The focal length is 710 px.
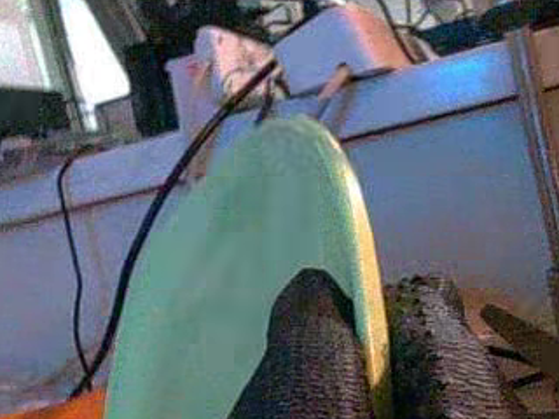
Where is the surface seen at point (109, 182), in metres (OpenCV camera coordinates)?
(-0.134, -0.021, 0.559)

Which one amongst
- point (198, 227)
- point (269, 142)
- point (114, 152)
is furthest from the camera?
point (114, 152)

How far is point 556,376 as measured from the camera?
1.381ft

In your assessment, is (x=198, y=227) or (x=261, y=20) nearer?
(x=198, y=227)

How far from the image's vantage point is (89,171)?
563 mm

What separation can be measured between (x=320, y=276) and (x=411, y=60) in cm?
43.7

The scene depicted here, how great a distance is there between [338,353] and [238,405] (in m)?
0.012

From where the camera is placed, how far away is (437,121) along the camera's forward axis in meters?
0.474

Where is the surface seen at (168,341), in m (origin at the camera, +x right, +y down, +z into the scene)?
(-0.035, 0.042, 0.222)

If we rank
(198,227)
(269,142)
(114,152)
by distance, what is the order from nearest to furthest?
(269,142) < (198,227) < (114,152)

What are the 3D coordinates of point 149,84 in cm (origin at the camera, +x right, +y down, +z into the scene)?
(-11.0, -10.6, 60.6)

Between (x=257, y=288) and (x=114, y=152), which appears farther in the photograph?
(x=114, y=152)

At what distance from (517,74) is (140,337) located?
287 mm

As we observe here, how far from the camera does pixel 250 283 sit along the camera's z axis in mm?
186

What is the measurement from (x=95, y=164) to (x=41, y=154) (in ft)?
0.134

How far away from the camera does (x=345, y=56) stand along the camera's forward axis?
0.456 m

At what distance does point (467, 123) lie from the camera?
0.467 m

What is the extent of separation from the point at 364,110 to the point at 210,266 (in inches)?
11.52

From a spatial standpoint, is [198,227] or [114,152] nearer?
[198,227]

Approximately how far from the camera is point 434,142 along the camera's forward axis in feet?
1.566

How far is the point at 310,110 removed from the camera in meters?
0.478

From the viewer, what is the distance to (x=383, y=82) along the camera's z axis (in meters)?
0.469

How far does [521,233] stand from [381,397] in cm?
41.8
